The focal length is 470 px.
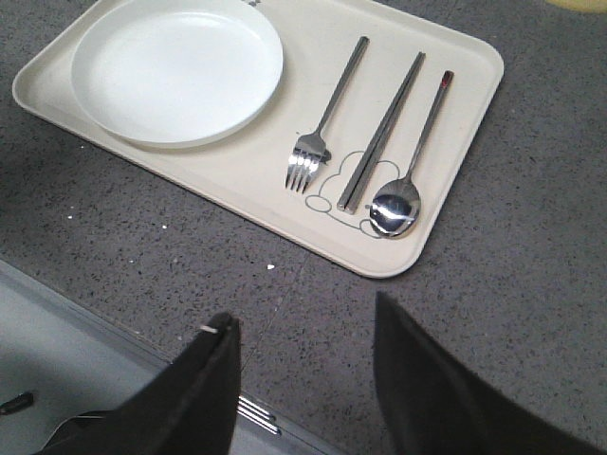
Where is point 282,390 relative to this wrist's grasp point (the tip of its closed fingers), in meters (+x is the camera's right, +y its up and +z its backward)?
(-0.015, -0.080, -0.186)

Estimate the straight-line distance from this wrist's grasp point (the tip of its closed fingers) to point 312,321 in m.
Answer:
0.211

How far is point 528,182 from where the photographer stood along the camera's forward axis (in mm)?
379

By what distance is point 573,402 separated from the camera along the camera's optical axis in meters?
0.300

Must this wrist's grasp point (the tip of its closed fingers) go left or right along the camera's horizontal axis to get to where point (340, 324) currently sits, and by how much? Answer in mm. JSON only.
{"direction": "right", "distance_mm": 25}

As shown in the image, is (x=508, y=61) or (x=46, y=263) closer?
(x=46, y=263)

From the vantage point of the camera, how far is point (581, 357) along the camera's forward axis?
313 mm

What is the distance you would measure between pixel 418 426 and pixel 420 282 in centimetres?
26.3

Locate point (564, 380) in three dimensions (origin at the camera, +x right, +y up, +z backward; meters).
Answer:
(0.171, -0.107, -0.306)

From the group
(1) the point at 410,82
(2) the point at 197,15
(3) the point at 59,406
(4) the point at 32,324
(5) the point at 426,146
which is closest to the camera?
(5) the point at 426,146

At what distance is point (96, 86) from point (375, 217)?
27.1 centimetres

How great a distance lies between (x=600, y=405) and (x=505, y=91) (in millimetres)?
265

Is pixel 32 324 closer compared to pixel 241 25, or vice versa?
pixel 241 25

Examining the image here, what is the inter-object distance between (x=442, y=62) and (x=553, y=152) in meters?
0.128

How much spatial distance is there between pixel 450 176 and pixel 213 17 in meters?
0.275

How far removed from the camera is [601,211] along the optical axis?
36.6 cm

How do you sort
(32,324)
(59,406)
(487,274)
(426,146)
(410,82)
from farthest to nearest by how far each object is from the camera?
(32,324), (59,406), (410,82), (426,146), (487,274)

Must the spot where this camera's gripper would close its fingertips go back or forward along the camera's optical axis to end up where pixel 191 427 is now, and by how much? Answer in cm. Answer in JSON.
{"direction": "back", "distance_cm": 4.3}

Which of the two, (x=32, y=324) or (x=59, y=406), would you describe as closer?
(x=59, y=406)

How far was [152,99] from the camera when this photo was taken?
41.2cm

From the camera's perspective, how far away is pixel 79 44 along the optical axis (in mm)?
419

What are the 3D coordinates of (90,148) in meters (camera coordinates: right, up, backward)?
(-0.175, 0.057, -0.392)

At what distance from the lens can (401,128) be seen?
0.402m

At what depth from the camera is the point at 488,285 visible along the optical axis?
0.337 metres

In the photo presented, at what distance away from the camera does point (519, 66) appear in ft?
1.440

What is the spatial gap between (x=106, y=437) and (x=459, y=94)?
0.417 m

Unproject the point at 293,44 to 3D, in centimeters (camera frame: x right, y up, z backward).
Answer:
(-0.7, 16.5, -44.9)
